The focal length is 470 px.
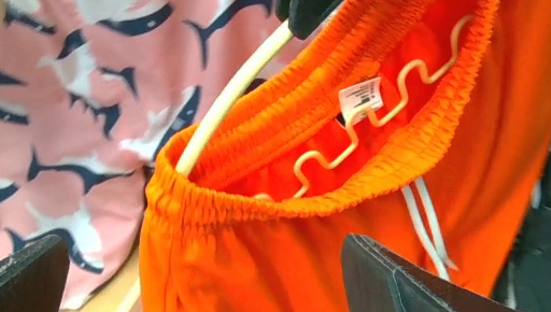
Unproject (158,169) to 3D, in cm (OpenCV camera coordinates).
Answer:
(-7.0, 0.8, 27.1)

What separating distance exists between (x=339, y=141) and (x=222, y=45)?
167mm

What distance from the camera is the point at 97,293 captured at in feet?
1.748

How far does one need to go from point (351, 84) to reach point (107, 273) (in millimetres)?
376

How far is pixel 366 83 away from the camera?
32.3cm

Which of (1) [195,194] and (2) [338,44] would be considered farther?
(2) [338,44]

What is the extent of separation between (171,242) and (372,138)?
6.18 inches

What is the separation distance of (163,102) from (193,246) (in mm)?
225

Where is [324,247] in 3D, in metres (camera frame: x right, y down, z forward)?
(0.034, 0.065, 0.328)

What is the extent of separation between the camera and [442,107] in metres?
0.312

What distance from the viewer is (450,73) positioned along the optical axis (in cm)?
31.3

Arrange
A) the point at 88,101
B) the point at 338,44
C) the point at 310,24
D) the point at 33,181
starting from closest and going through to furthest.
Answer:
1. the point at 310,24
2. the point at 338,44
3. the point at 88,101
4. the point at 33,181

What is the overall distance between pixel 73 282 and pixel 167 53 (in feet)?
0.955

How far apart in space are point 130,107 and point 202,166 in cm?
23.2

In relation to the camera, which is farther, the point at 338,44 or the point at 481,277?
the point at 481,277

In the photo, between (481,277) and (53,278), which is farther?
(481,277)

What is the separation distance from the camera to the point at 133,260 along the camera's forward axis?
1.828 ft

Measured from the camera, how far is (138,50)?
1.399ft

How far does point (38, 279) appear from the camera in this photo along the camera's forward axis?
0.379 ft

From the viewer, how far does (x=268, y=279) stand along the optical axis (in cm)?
31.4

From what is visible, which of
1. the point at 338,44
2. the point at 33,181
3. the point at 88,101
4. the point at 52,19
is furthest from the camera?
the point at 33,181

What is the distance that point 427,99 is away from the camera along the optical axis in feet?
1.077

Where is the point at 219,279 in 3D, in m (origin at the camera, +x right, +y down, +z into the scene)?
(-0.037, 0.079, 0.293)
